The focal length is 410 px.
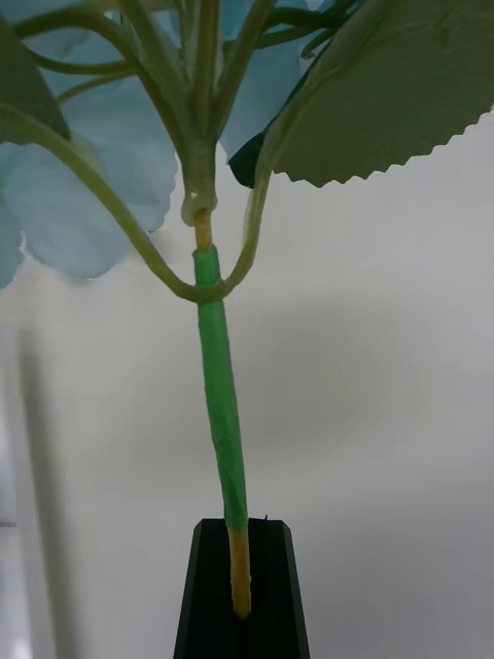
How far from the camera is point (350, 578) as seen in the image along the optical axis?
29.3 cm

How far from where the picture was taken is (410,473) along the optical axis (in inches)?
11.96

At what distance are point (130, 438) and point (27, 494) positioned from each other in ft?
0.234

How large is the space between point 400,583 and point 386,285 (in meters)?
0.224

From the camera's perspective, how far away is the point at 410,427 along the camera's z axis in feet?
1.007

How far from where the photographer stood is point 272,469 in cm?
29.5

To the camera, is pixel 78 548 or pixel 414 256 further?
pixel 414 256

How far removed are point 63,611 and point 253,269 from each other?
0.274 metres

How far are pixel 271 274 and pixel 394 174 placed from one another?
0.132 meters

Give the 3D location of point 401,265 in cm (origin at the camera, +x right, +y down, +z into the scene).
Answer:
(12.4, -5.1, 31.8)

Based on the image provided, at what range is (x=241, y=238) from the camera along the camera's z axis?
0.299 m

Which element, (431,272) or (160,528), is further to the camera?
(431,272)

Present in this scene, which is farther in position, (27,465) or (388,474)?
(388,474)

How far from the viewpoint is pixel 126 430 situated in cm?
28.8

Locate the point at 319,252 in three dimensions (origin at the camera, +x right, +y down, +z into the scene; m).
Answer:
(0.058, -0.060, 0.313)

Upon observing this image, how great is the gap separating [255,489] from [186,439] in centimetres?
6.2

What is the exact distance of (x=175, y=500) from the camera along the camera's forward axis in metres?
0.287

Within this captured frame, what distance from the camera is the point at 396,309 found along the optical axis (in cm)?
31.5

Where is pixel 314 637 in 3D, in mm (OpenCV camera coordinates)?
(50, 222, 287)

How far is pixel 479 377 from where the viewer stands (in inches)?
12.44

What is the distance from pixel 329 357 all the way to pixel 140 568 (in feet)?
0.664
